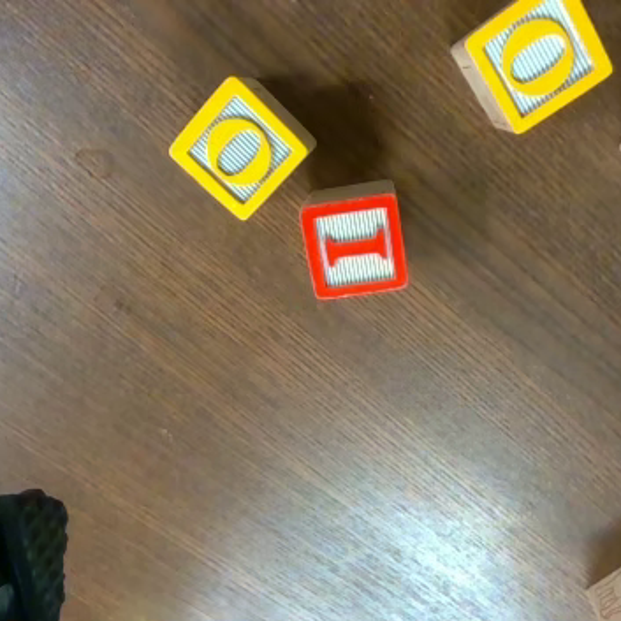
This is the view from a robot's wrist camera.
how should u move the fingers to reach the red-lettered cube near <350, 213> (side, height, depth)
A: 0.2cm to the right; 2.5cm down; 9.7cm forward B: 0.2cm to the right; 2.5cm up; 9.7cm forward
B
